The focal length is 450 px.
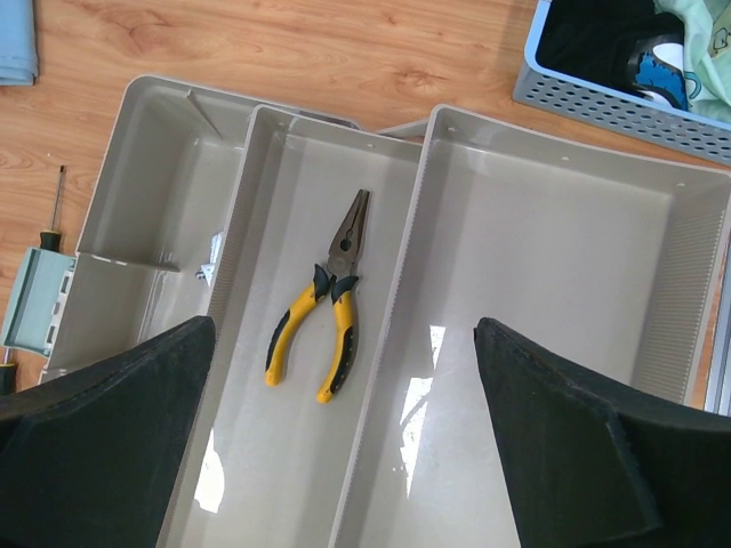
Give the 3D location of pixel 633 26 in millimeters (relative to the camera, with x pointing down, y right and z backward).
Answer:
(-216, 240, -388)

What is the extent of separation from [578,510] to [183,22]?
1.887ft

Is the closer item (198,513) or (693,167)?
(693,167)

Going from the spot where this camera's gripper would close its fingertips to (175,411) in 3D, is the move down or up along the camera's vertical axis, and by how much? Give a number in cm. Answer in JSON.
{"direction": "down", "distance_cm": 1.9}

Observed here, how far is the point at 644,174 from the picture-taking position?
0.840ft

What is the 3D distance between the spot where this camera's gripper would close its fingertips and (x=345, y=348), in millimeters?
184

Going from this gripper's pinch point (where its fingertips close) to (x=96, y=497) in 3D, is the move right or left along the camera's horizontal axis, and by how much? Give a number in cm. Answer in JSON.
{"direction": "left", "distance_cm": 4.5}

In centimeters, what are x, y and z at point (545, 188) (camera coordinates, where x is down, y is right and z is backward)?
(-5.2, 11.5, -27.9)

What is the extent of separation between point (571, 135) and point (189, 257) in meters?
0.43

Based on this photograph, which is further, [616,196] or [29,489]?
[616,196]

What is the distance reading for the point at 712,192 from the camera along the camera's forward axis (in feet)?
0.81

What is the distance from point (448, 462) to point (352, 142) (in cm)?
23.4

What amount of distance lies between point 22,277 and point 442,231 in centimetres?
35.8

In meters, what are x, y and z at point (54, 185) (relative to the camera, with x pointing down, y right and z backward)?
(-0.094, -0.340, -0.485)

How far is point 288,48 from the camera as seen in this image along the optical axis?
48.8 centimetres

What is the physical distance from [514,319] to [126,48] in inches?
19.82

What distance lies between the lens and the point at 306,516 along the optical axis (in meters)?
0.33

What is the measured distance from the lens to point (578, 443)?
0.08m

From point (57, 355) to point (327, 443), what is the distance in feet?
0.78

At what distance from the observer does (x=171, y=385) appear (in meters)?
0.12

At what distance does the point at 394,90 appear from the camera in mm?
483

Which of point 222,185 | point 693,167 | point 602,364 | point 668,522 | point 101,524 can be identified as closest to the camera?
point 668,522

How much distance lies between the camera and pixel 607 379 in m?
0.09

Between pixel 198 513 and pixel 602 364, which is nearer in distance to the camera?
pixel 602 364

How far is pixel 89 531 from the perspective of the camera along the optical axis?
0.276 feet

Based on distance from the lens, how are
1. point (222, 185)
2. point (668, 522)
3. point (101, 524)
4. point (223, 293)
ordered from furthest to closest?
point (222, 185) > point (223, 293) > point (101, 524) > point (668, 522)

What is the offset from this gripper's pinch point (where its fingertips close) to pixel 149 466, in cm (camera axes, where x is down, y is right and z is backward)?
(2.7, -4.5, 4.3)
